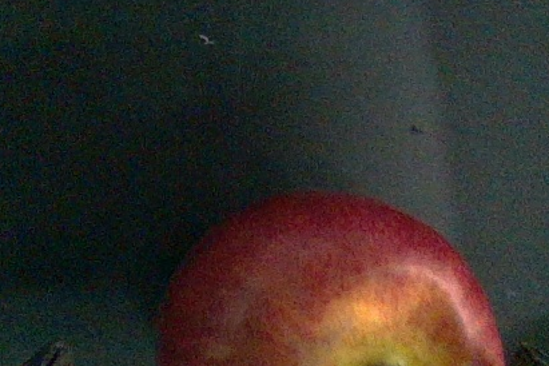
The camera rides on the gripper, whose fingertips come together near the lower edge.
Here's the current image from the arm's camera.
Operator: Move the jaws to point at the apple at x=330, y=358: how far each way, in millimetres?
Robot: right by 7 and up by 7
